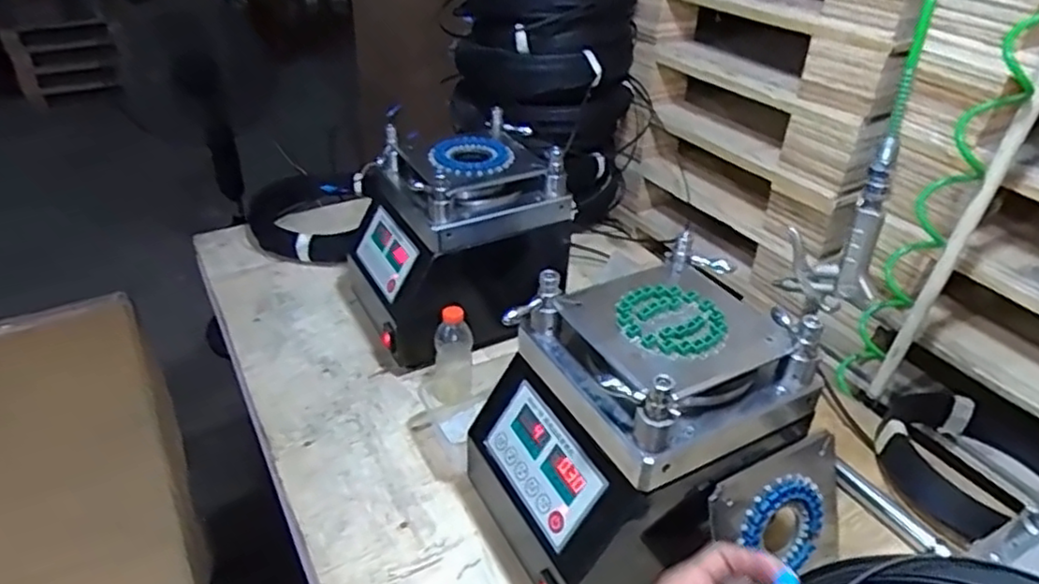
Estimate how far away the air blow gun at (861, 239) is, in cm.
64.1
